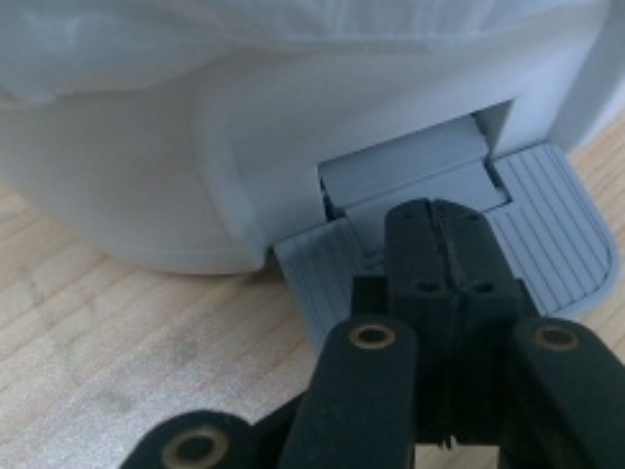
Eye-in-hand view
The difference in camera distance, the single grey pedal @ 569,229 minus the point at 331,388, is 1.4 in.
Comparing the point at 423,101 with the point at 413,352, the nearer to the camera is the point at 413,352.
From where the picture was taken, the point at 400,172 is about 4.1 in away.
distance from the point at 400,172 to the point at 331,388 is roughly 2.0 in
Seen from the camera, of the point at 224,360 and the point at 285,231 the further one is the point at 224,360.
The picture puts the point at 298,362 at a depth of 4.7 in.
The direct distance between the point at 285,231 and the single grey pedal @ 569,229 works out to 2.0 in.
